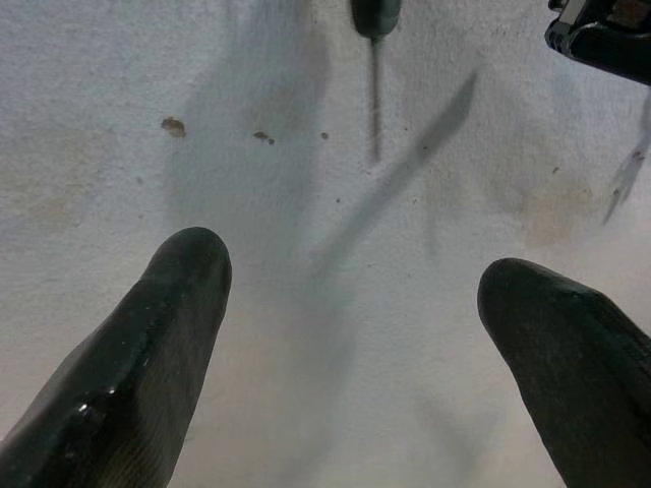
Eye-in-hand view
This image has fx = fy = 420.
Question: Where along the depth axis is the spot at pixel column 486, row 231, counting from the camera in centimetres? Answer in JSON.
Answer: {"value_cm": 25.2}

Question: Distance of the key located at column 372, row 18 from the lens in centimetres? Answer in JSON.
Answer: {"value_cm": 15.5}

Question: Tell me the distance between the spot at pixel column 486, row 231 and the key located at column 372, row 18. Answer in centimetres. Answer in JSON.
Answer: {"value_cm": 14.8}

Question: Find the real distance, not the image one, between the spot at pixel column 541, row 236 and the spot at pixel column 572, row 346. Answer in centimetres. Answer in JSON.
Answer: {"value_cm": 22.6}

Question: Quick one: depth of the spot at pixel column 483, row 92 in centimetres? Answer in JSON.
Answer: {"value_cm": 20.1}

